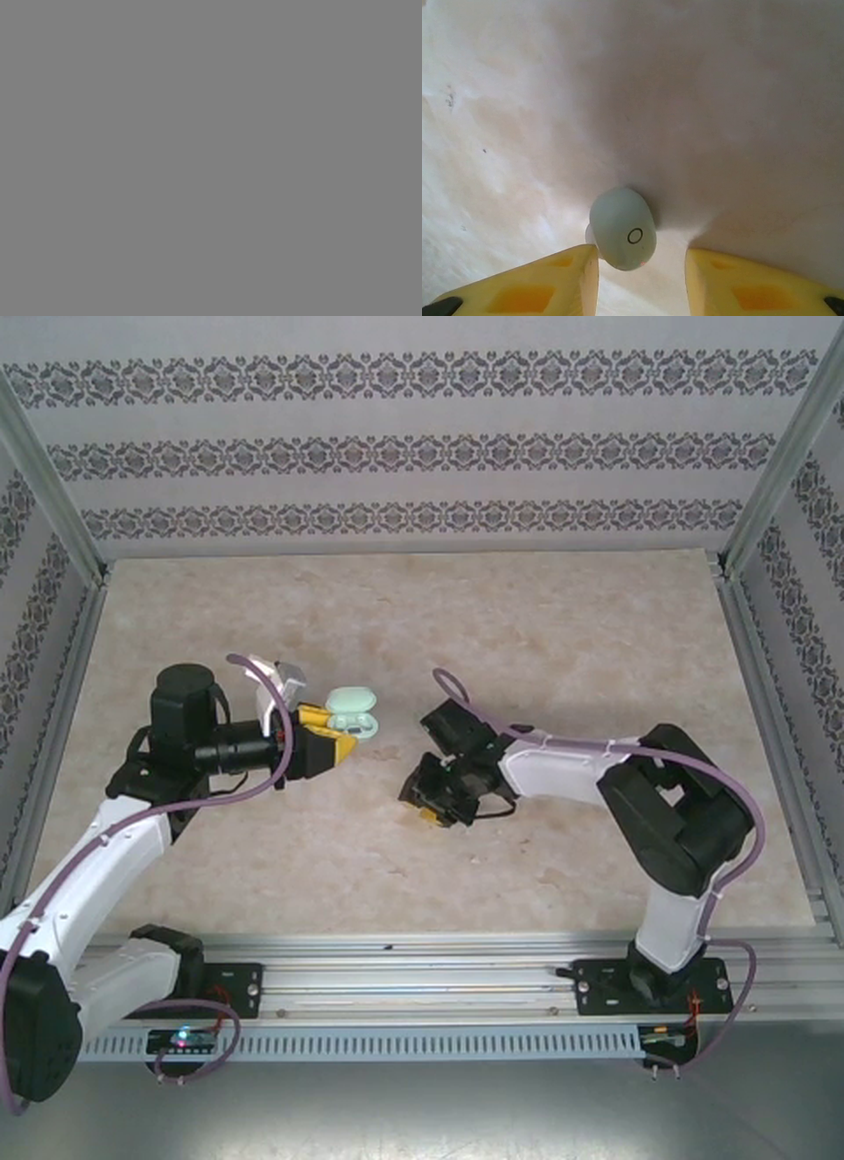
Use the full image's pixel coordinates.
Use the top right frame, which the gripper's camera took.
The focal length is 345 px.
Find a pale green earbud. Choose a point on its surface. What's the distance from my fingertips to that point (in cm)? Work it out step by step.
Where the fingertips would meet: pixel (643, 260), depth: about 9.3 cm
Pale green earbud: pixel (622, 228), depth: about 8.3 cm
Forward = object depth - fingertip depth = 8.3 - 9.3 = -1.0 cm
Right of the fingertips: about -0.5 cm
Down from the fingertips: about -1.2 cm
Total distance = sqrt(forward^2 + right^2 + down^2) = sqrt((-1.0)^2 + (-0.5)^2 + (-1.2)^2) = 1.6 cm
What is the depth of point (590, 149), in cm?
9.0
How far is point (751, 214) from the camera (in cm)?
7.3
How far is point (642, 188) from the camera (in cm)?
8.7
